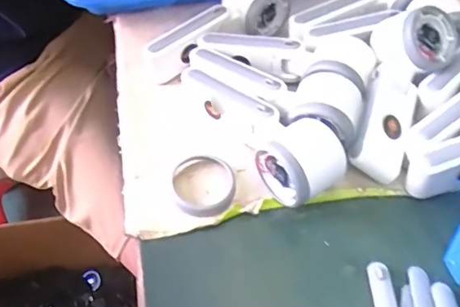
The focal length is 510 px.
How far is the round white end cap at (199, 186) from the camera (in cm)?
44.5
